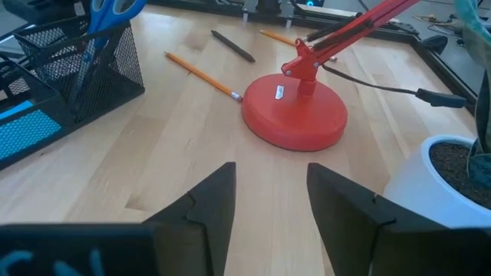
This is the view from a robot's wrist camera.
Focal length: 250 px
Of the white pot located at x=418, y=190 and the orange pencil located at x=171, y=56, the one with less distance to the fingertips is the white pot.
For the fingers to line up with the organizer located at x=44, y=111, the hand should shift 22.4 centimeters left.
Depth-wise, along the approach, the organizer located at x=44, y=111 lies in front of the fingers by 16.1 centimeters.
